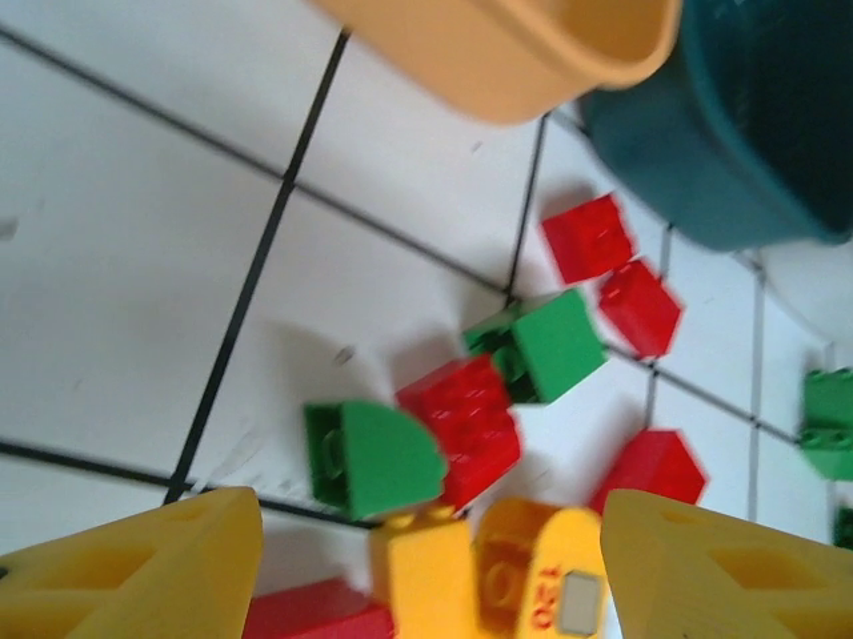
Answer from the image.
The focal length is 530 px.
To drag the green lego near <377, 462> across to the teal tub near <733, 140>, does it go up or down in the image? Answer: Up
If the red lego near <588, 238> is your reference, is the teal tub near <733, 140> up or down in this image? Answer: Up
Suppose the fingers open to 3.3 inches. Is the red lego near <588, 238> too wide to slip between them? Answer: No
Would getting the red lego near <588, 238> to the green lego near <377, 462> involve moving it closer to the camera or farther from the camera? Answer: Closer
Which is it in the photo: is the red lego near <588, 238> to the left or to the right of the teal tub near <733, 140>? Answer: Left
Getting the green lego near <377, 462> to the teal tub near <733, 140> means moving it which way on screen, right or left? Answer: Right
